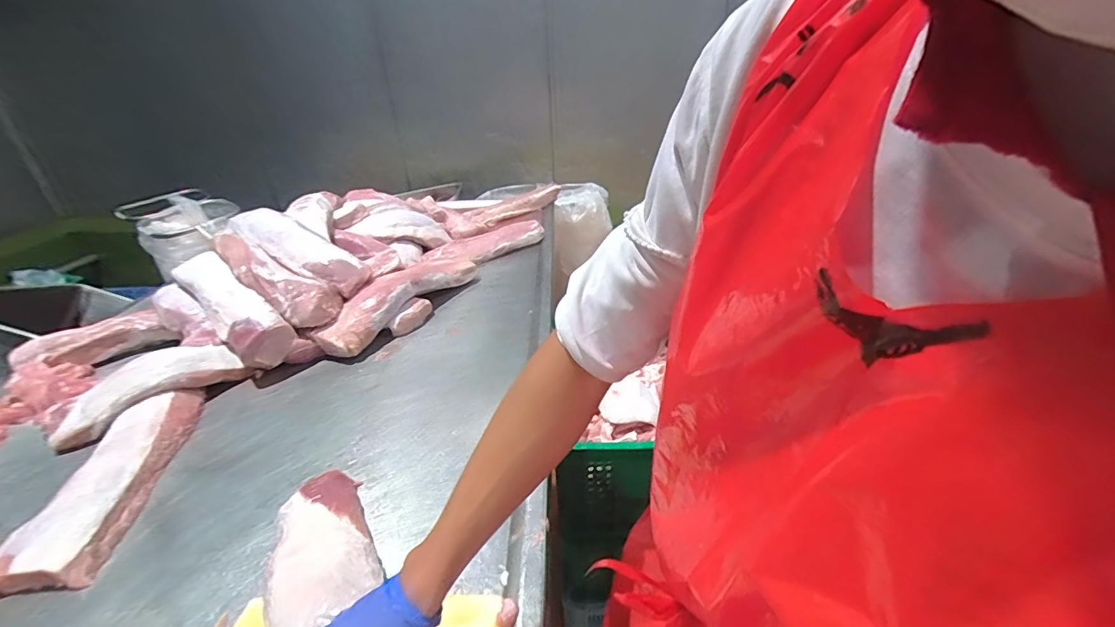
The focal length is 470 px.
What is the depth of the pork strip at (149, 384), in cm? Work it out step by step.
Edges: (48, 441), (241, 361)
Actual size ≈ 40.4 cm
Size in the image = √((241 − 48)² + (441 − 361)²) = 209 px
Depth = focal length × actual size / size in the image = 470 × 40.4 / 209 = 90.9 cm
